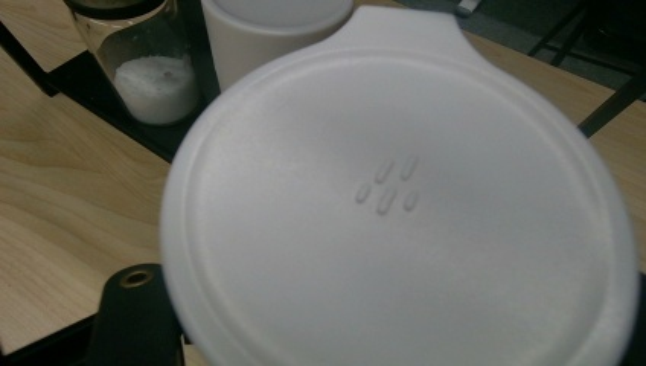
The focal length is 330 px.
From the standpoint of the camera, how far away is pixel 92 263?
0.214 meters

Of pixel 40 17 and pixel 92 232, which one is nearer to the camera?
pixel 92 232

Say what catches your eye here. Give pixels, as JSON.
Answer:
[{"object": "white cup", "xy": [267, 31]}]

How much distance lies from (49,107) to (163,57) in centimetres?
12.0

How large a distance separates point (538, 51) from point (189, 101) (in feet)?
5.271

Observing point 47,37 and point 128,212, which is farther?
point 47,37

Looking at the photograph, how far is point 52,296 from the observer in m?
0.202

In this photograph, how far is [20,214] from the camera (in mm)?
226

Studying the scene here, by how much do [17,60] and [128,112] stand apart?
0.098 metres

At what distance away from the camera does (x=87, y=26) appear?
0.221m

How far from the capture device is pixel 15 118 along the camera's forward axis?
0.267 m

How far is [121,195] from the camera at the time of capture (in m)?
0.239

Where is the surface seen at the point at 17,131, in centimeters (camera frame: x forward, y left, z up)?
(26.0, 24.1, 4.0)

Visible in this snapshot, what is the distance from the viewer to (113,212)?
0.232 metres

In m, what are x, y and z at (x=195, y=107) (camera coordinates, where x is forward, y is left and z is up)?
(0.269, 0.103, 0.061)

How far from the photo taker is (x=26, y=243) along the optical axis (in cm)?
21.7

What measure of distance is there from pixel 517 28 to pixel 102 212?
6.678 feet
